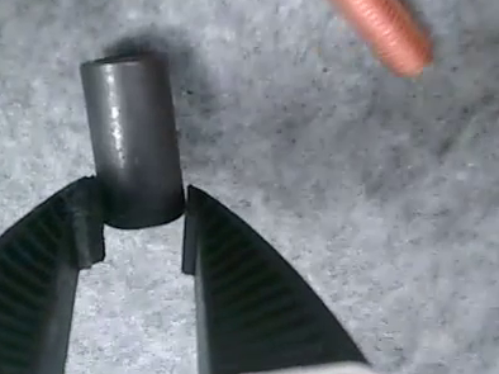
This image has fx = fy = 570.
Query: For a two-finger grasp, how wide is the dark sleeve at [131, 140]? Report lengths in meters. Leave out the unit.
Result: 0.017
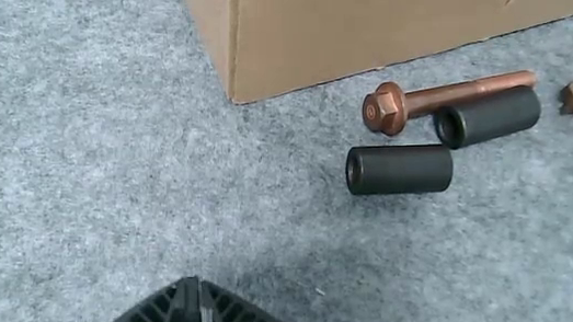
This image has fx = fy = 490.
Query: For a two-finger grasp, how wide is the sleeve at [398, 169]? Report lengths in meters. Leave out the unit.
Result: 0.017
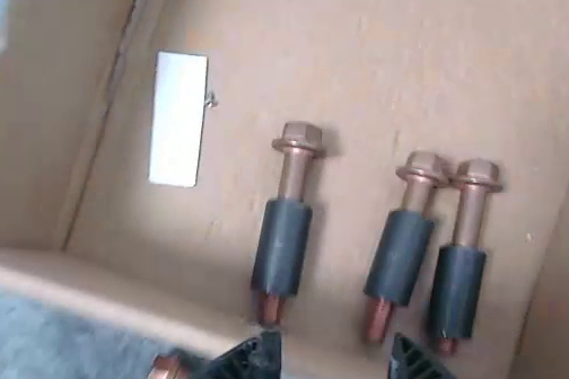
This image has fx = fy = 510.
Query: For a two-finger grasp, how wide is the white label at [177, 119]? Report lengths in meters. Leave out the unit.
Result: 0.018
